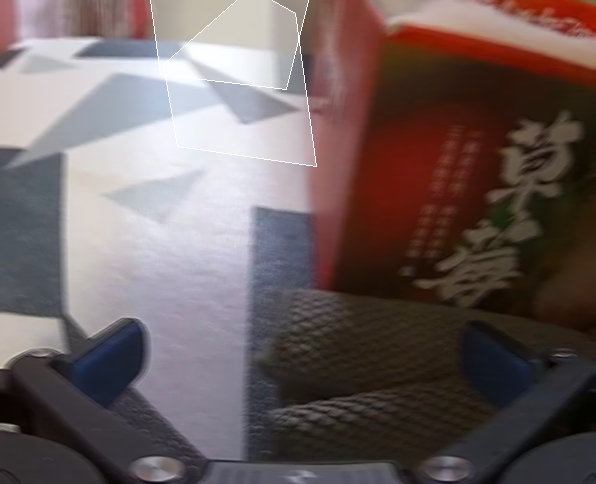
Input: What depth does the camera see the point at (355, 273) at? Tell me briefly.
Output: Approximately 0.18 m.
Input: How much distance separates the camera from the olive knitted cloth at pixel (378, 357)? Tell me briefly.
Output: It's about 0.16 m away.
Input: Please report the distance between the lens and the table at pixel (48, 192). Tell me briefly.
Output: Roughly 0.25 m.
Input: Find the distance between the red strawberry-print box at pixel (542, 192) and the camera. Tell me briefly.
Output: 0.16 m from the camera.
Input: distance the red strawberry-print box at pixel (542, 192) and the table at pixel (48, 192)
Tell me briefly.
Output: Around 0.25 m, point to point.
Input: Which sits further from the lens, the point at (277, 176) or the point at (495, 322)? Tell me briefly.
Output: It's the point at (277, 176).
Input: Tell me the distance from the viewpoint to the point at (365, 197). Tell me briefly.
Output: Its depth is about 0.16 m.
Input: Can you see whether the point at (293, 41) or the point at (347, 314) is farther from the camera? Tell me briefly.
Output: Probably the point at (293, 41).
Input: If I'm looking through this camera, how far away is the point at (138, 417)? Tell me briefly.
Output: The camera is 0.16 m from the point at (138, 417).
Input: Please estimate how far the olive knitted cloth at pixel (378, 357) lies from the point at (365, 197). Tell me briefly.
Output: About 0.05 m, straight-line.
